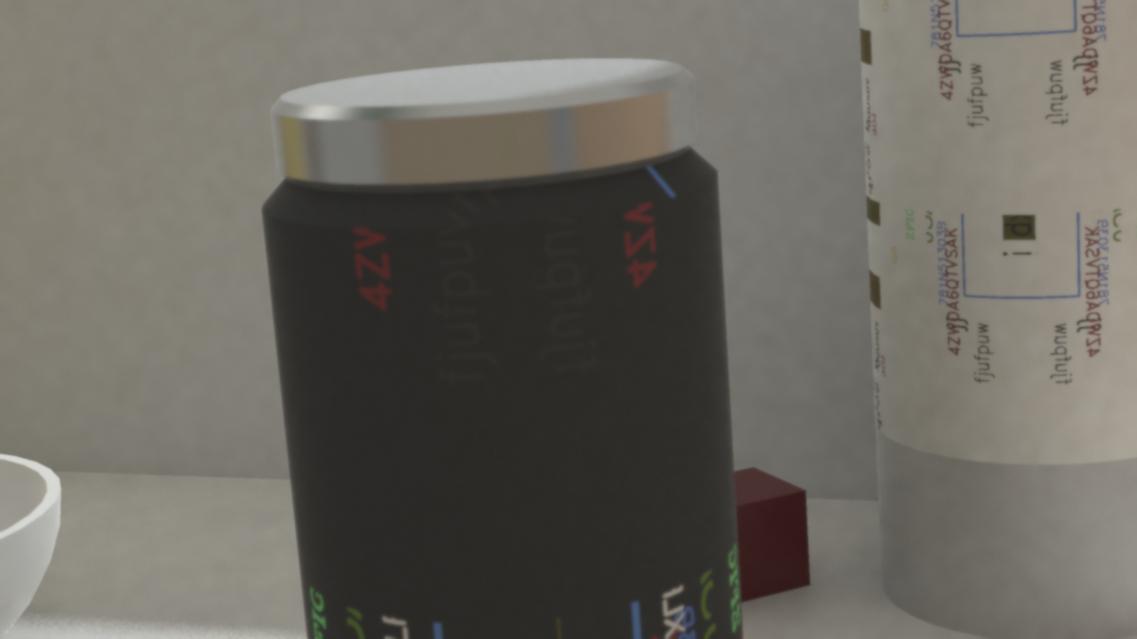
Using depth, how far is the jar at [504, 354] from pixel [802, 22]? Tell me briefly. I get 200 mm.
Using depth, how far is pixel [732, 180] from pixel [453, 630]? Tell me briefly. I get 205 mm.
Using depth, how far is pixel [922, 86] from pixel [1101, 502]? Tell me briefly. I get 96 mm.
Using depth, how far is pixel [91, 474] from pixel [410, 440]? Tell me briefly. I get 291 mm.
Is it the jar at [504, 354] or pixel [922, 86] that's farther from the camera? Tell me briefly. Pixel [922, 86] is further.
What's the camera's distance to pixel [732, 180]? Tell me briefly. It's 513 mm away.
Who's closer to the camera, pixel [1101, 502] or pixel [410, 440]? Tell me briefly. Pixel [410, 440], I think.
